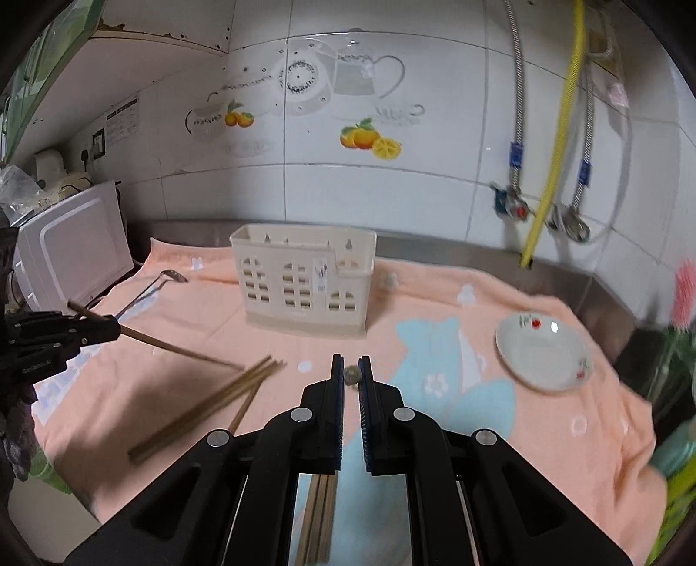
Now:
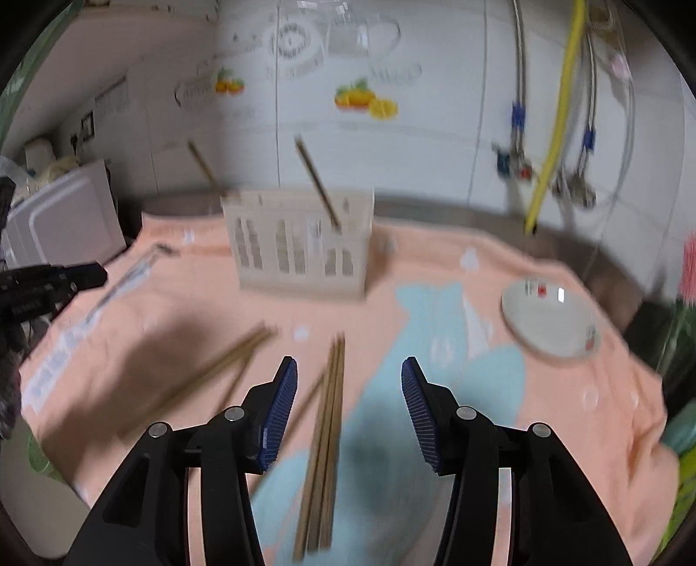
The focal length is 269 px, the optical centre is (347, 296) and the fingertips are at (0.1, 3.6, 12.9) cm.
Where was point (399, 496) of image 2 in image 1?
[394, 514]
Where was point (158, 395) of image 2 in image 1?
[169, 418]
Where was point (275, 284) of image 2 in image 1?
[281, 318]
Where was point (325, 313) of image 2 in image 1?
[327, 347]
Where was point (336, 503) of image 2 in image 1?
[335, 522]
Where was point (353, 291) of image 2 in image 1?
[354, 326]
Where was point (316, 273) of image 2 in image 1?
[320, 309]
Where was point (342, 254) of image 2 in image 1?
[345, 292]
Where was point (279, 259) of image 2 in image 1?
[285, 296]
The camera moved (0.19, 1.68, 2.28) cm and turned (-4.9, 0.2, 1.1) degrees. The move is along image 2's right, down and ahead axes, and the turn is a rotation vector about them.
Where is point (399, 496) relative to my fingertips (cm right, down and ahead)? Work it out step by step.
Match in image 1: (394, 514)
Lens distortion: too large to triangulate
Depth by eye ≈ 17.6 cm
Right of the camera ≈ 4.4 cm
Down from the camera ≈ 16.7 cm
Offset = (right, down, depth) - fingertips = (4.4, 16.7, 17.6) - (0.1, 3.6, 12.9) = (4.3, 13.1, 4.7) cm
Between the fingers? no
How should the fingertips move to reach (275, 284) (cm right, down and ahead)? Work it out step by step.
Match in image 1: (281, 318)
Lens distortion: too large to triangulate
Depth by eye ≈ 36.6 cm
Right of the camera ≈ -10.0 cm
Down from the camera ≈ -1.7 cm
Offset = (right, down, depth) - fingertips = (-10.0, -1.7, 36.6) - (0.1, 3.6, 12.9) = (-10.1, -5.3, 23.7) cm
Between the fingers? no
